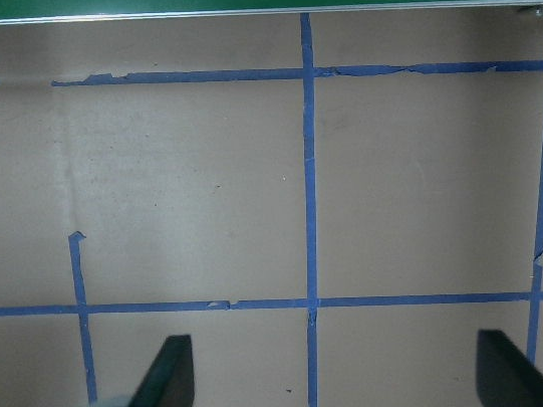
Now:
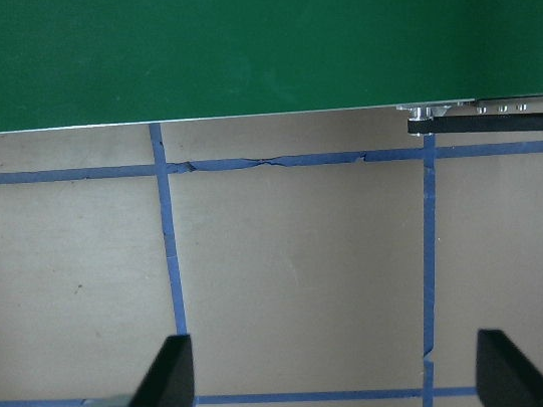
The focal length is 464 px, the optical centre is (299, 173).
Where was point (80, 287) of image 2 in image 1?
[219, 187]
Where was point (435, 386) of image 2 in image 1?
[542, 289]
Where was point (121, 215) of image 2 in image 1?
[266, 117]
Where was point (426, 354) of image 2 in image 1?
[536, 258]
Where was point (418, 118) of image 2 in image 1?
out of view
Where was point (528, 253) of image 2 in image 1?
out of view
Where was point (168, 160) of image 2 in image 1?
[315, 64]
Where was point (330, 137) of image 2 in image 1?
[466, 47]
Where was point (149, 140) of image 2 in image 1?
[299, 44]
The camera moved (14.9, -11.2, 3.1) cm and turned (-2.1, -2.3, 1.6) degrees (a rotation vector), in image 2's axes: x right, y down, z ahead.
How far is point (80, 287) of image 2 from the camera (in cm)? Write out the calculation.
Match in image 1: (219, 187)
Lens distortion: small
Without the rotation = (219, 187) rotated by (2.1, 2.3, -1.6) degrees = (238, 172)
Disparity in x = 238 - 80 = 158 px
Pixels from centre = 238 - 299 = -61 px
Depth = (focal length * move right - pixels from centre * move ahead) / disparity = (464 * 14.9 - (-61) * 3.1) / 158 = (6913.6 - (-189.1)) / 158 = 7102.7 / 158 = 45.0 cm
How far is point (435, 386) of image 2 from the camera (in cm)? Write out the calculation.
Match in image 1: (542, 289)
Lens distortion: small
Without the rotation = (542, 289) rotated by (2.1, 2.3, -1.6) degrees = (567, 266)
Disparity in x = 567 - 435 = 132 px
Pixels from centre = 567 - 299 = 268 px
Depth = (focal length * move right - pixels from centre * move ahead) / disparity = (464 * 14.9 - 268 * 3.1) / 132 = (6913.6 - 830.8) / 132 = 6082.8 / 132 = 46.1 cm
